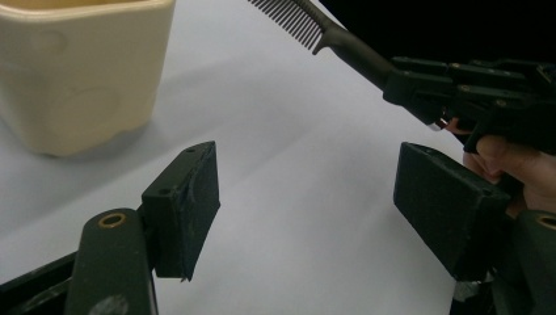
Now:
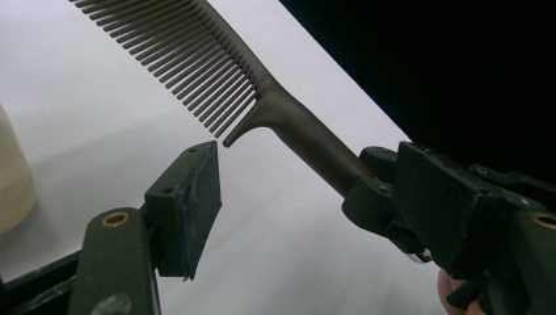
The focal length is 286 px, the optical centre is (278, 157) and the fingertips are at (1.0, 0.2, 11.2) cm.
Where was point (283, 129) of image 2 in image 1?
[341, 48]
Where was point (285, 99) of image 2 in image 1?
[340, 31]
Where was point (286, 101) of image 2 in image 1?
[341, 32]
